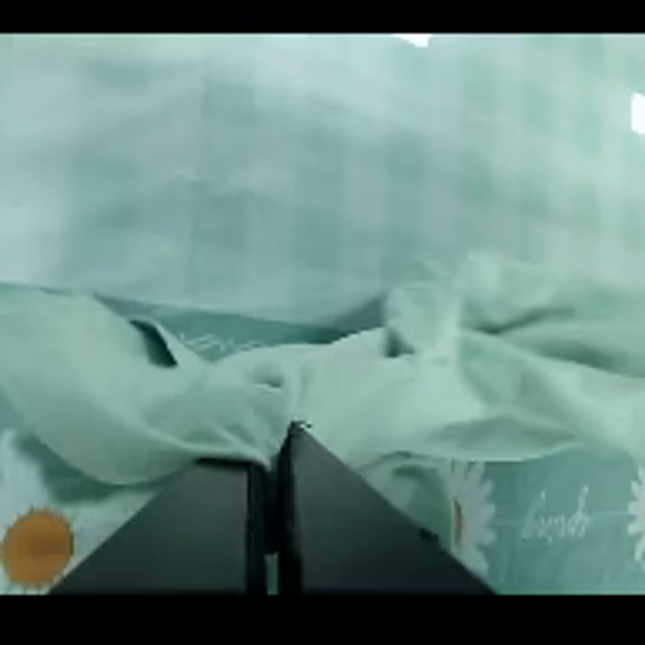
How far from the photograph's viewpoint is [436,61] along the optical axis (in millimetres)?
635

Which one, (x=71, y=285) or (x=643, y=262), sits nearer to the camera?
(x=71, y=285)

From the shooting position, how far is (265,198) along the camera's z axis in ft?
1.701

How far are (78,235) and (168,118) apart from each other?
9.6 centimetres

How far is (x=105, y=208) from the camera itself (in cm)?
44.7

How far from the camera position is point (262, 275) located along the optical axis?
20.12 inches

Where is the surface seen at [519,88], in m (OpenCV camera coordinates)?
(0.169, -0.201, 0.700)

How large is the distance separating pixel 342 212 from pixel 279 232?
0.058 meters

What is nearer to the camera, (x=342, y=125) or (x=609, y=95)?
(x=342, y=125)

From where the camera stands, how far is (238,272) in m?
0.500

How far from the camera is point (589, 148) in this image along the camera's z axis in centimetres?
75.9

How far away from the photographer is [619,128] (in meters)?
0.796

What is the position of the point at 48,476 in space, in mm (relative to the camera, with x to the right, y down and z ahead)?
(-142, 80, 409)

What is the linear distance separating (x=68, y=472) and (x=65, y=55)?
0.231m

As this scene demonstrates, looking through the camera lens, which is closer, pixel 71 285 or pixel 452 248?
pixel 71 285

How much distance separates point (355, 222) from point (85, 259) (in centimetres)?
20.4

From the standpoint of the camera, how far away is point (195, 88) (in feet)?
1.620

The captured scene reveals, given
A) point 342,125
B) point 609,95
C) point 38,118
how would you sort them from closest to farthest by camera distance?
point 38,118 < point 342,125 < point 609,95

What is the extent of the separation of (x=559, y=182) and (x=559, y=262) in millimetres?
73

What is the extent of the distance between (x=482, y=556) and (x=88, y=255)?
382 millimetres

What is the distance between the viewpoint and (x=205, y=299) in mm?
482

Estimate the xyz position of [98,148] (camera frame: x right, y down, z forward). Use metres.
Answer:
(-0.126, -0.098, 0.448)

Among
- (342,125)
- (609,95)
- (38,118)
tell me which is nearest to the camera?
(38,118)
